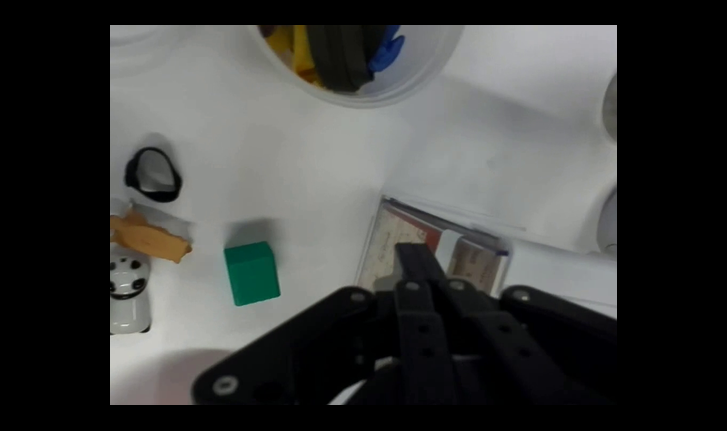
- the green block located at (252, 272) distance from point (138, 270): 6.7 cm
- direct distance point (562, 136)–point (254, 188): 26.8 cm
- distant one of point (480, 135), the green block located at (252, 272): point (480, 135)
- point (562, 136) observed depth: 35.1 cm
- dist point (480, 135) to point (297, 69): 17.4 cm
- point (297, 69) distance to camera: 19.9 cm
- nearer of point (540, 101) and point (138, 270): point (138, 270)
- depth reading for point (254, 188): 25.8 cm
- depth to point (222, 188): 25.1 cm
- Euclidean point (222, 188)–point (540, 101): 26.2 cm
